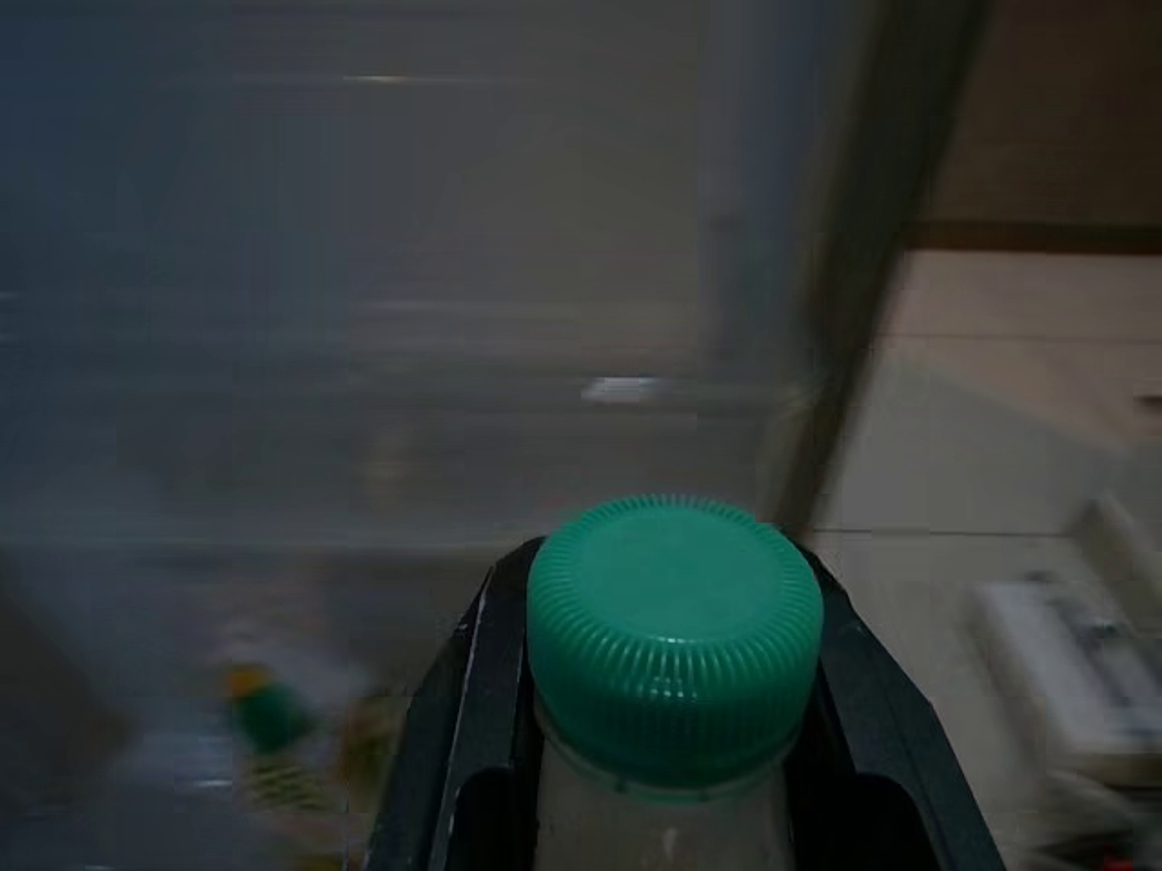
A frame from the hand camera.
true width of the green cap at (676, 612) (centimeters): 2.6
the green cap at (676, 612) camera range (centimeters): 6.6
